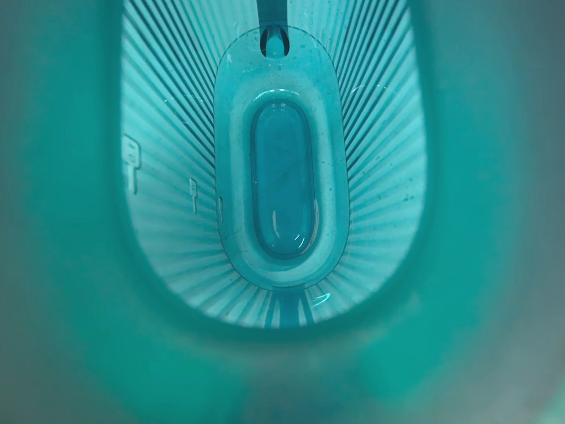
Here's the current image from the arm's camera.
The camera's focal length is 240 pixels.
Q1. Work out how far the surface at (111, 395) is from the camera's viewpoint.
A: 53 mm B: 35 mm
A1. A

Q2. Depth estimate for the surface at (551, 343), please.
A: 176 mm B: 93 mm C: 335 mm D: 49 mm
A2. D

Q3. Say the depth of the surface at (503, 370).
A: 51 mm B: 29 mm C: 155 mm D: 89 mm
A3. A

